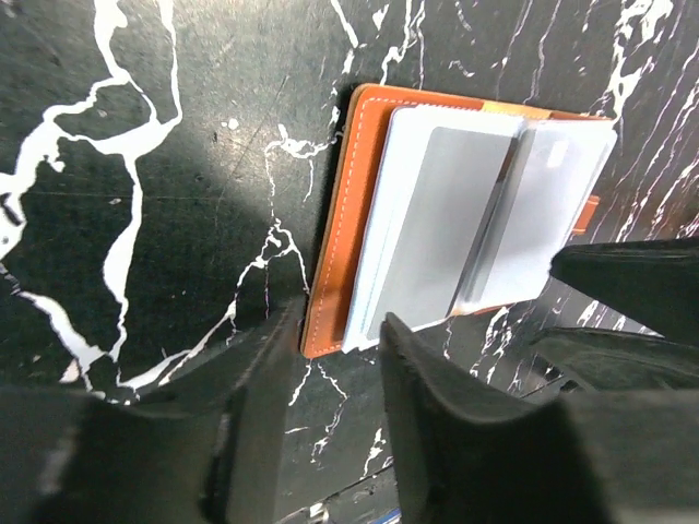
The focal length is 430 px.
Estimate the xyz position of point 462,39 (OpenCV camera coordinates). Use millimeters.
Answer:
(40, -74, 140)

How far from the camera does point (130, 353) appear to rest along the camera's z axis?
128 millimetres

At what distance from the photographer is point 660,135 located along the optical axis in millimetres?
264

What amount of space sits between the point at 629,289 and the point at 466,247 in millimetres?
66

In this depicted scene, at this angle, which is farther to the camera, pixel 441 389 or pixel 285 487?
pixel 285 487

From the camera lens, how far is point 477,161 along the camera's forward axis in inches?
6.13

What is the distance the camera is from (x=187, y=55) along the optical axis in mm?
98

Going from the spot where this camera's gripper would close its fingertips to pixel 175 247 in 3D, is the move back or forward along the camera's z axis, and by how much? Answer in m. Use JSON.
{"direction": "back", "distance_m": 0.030}

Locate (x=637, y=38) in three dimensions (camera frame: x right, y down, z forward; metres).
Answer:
(0.138, -0.105, 0.197)

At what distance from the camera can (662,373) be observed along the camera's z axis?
0.425 feet

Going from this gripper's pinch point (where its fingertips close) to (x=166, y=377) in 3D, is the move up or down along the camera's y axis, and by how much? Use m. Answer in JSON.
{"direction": "down", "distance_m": 0.018}

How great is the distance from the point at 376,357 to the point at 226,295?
92 mm

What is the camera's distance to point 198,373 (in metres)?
0.090

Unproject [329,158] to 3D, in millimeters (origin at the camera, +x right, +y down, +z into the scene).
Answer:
(-4, -33, 134)

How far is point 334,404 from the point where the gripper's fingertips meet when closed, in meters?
0.073

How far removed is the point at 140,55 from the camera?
0.093 metres

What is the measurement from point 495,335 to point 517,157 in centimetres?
13.5

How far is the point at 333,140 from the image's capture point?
0.131 metres

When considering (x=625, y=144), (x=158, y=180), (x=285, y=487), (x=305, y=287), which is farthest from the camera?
(x=625, y=144)

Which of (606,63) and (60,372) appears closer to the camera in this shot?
(60,372)

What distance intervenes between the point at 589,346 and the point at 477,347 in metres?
0.126

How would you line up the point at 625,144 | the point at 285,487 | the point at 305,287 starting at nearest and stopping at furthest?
the point at 305,287
the point at 285,487
the point at 625,144

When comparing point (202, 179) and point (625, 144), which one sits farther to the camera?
point (625, 144)

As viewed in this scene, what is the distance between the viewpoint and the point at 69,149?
0.094 metres

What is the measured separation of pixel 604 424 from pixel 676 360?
125 mm

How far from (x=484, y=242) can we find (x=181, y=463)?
0.535 feet

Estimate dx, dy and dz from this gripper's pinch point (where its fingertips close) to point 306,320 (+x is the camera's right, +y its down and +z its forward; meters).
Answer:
(-0.012, 0.002, 0.013)
